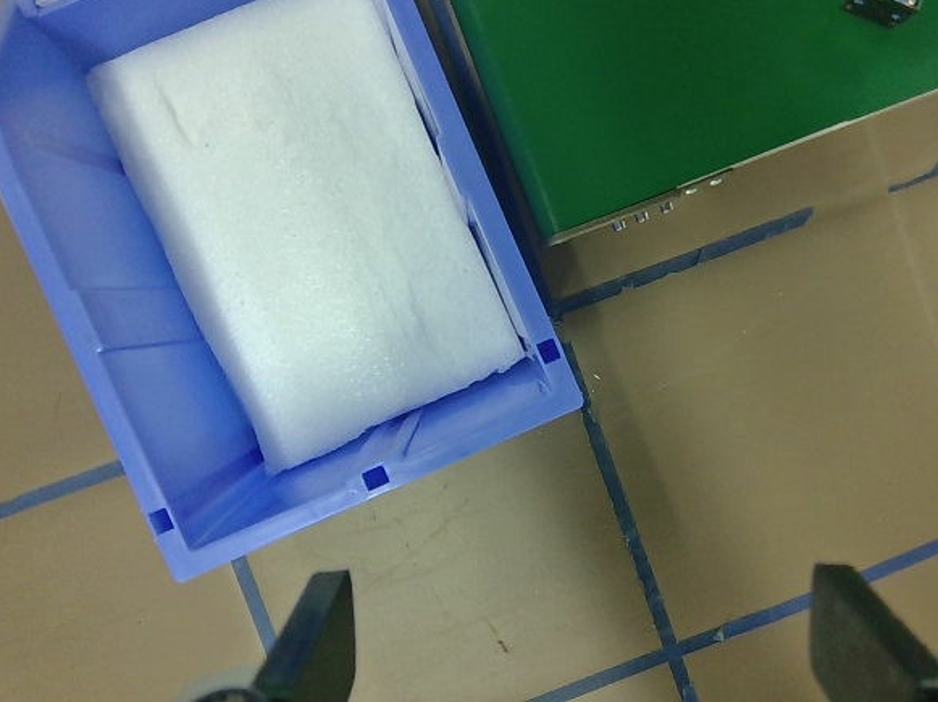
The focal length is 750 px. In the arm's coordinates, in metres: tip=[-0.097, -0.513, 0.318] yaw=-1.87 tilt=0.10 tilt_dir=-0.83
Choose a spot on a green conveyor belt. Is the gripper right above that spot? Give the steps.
Green conveyor belt: pixel (648, 57)
Spot straight below the gripper: (525, 436)
Gap right in the picture ≈ 0.071 m
Gap up in the picture ≈ 0.194 m
Picture right, in the arm's axes = (cos(yaw), sin(yaw)) = (cos(-1.87), sin(-1.87)) = (-0.295, -0.956)
Picture up, in the arm's axes = (-sin(yaw), cos(yaw)) = (0.956, -0.295)
Move = gap right · picture right + gap up · picture up = 0.071 · (-0.295, -0.956) + 0.194 · (0.956, -0.295) = (0.165, -0.125) m
New position = tip + move = (-0.097, -0.513) + (0.165, -0.125) = (0.068, -0.638) m
Distance to move = √(0.165² + (-0.125)²) = 0.207 m
Lined up (within 0.02 m)? 0.207 ≥ 0.02, so no
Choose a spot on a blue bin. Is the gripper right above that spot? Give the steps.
Blue bin: pixel (178, 426)
Spot straight below the gripper: (525, 436)
Gap right in the picture ≈ -0.170 m
Gap up in the picture ≈ 0.001 m
Picture right, in the arm's axes = (cos(yaw), sin(yaw)) = (cos(-1.87), sin(-1.87)) = (-0.295, -0.956)
Picture up, in the arm's axes = (-sin(yaw), cos(yaw)) = (0.956, -0.295)
Move = gap right · picture right + gap up · picture up = -0.170 · (-0.295, -0.956) + 0.001 · (0.956, -0.295) = (0.051, 0.162) m
New position = tip + move = (-0.097, -0.513) + (0.051, 0.162) = (-0.046, -0.351) m
Distance to move = √(0.051² + 0.162²) = 0.170 m
Lined up (within 0.02 m)? 0.170 ≥ 0.02, so no
